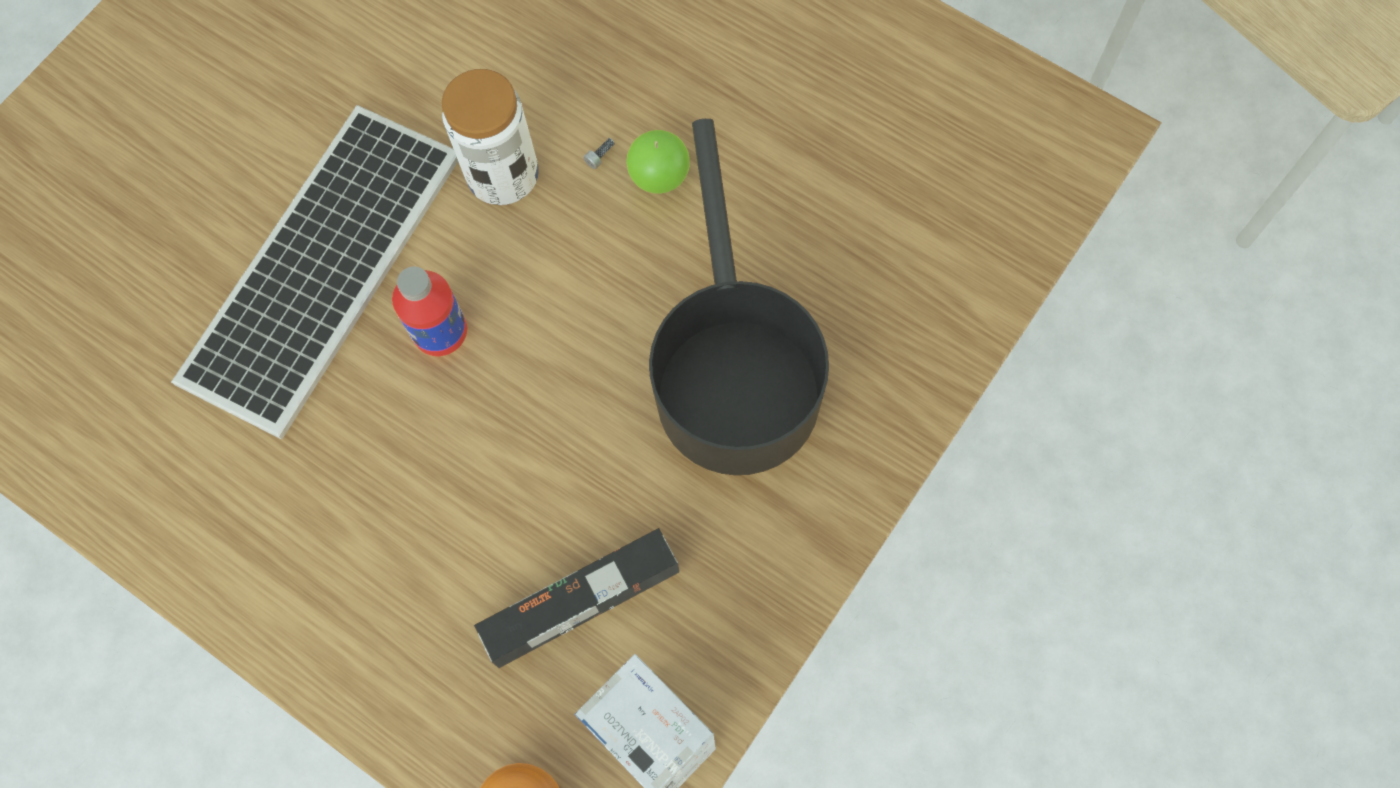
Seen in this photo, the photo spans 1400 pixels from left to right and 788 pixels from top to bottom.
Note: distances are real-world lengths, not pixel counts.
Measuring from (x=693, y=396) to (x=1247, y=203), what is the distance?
1.49m

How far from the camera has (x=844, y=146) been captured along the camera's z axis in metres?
1.46

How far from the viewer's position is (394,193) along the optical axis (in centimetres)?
143.0

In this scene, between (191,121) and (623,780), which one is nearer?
(623,780)

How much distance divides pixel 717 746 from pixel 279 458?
51.9 cm

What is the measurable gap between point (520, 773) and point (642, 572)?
0.21 meters

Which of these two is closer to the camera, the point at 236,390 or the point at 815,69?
the point at 236,390

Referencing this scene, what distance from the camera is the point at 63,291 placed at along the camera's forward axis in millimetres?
1419

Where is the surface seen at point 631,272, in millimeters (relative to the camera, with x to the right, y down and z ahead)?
(-72, -127, 1412)

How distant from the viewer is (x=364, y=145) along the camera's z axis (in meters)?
1.45

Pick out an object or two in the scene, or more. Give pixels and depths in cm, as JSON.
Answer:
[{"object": "pot", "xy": [735, 356], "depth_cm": 137.4}, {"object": "jar", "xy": [490, 136], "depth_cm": 131.0}]

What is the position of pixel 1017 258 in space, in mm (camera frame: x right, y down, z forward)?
(330, -141, 1407)

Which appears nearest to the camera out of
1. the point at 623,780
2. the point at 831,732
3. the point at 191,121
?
the point at 623,780

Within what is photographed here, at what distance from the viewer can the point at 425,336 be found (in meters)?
1.33

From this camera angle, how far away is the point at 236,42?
1.52 meters

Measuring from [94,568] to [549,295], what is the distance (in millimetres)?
1263

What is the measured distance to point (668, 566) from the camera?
49.73 inches

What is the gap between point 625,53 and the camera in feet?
4.92
